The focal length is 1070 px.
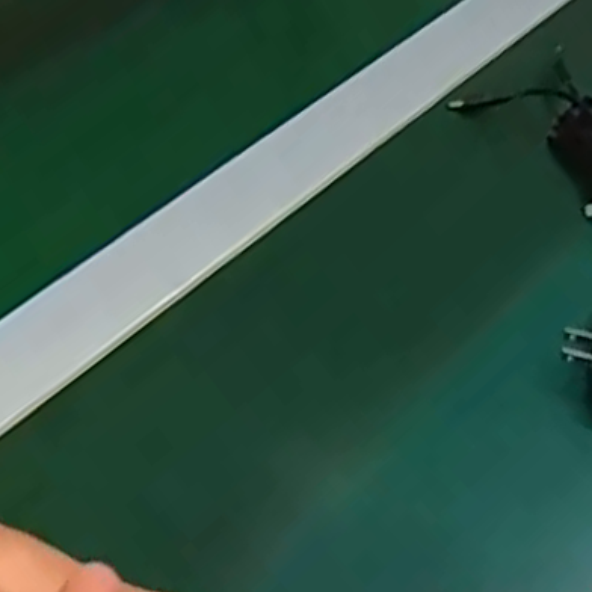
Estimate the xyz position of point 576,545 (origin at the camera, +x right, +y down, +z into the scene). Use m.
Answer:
(0.178, 0.159, 0.666)

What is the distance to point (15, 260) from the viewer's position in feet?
2.59

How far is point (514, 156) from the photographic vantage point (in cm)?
59.1

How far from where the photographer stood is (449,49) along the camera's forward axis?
852mm

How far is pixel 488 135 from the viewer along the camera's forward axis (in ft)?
1.97

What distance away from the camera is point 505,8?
0.81 m

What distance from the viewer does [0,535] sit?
236 millimetres

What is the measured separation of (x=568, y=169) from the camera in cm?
57.8

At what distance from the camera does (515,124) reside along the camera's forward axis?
603 mm

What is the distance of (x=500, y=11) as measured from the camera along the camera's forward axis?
815mm
